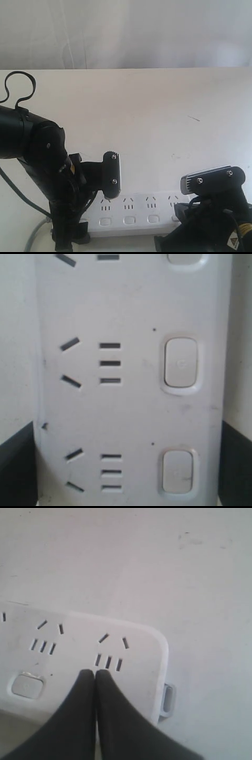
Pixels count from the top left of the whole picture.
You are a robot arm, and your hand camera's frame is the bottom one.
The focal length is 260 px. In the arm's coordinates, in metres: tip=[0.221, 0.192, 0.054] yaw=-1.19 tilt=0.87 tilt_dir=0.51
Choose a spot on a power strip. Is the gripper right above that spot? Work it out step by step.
Power strip: at (48, 655)
Going straight down, the gripper lands at: (97, 710)
Offset right in the image: about -0.023 m
Offset up in the image: about 0.022 m
Image right, in the arm's axes = (cos(yaw), sin(yaw)) = (cos(-1.19), sin(-1.19)) = (0.372, -0.928)
Image up, in the arm's axes = (-sin(yaw), cos(yaw)) = (0.928, 0.372)
Move = offset right * image right + offset up * image up = -0.023 * (0.372, -0.928) + 0.022 * (0.928, 0.372) = (0.012, 0.030) m
Goal = tip + move = (0.221, 0.192) + (0.012, 0.030) = (0.233, 0.222) m
Distance to move = sqrt(0.012^2 + 0.030^2) = 0.032 m
Lined up (within 0.02 m)? 0.032 >= 0.02, so no
